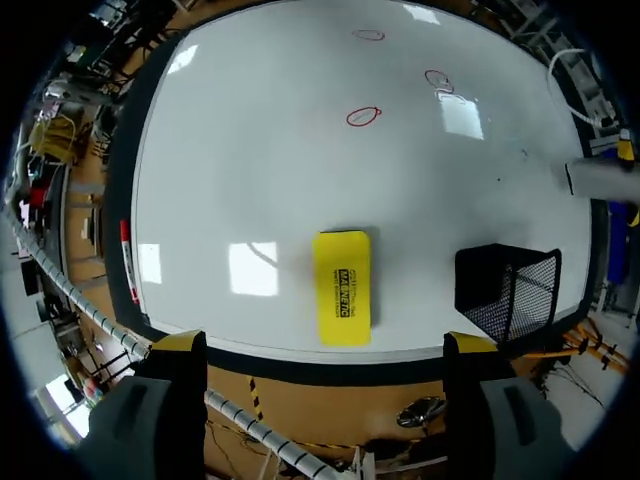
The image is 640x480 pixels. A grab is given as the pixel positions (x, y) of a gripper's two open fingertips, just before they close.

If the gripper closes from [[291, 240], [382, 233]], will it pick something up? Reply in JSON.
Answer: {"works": false, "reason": "off_balance"}

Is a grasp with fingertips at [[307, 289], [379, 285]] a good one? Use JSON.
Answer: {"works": true}

